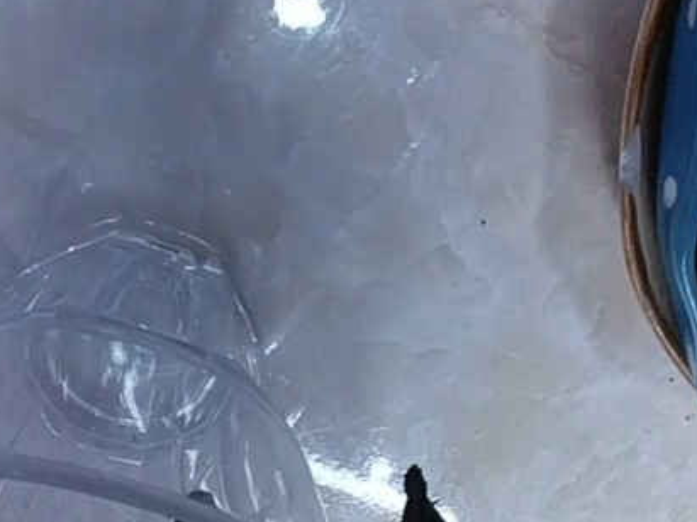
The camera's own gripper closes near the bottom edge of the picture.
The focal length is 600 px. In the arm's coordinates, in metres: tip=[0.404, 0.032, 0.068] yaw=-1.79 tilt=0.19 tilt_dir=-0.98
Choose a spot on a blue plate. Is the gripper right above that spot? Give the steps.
Blue plate: pixel (692, 129)
Going straight down, the gripper lands at: (273, 351)
Error right in the image ≈ 0.077 m
Error up in the image ≈ 0.063 m
Image right, in the arm's axes = (cos(yaw), sin(yaw)) = (cos(-1.79), sin(-1.79)) = (-0.217, -0.976)
Image up, in the arm's axes = (-sin(yaw), cos(yaw)) = (0.976, -0.217)
Move = error right × image right + error up × image up = 0.077 × (-0.217, -0.976) + 0.063 × (0.976, -0.217) = (0.045, -0.089) m
Goal = tip + move = (0.404, 0.032) + (0.045, -0.089) = (0.449, -0.057) m
Distance to move = √(0.045² + (-0.089)²) = 0.100 m
Lined up (within 0.02 m)? 0.100 ≥ 0.02, so no
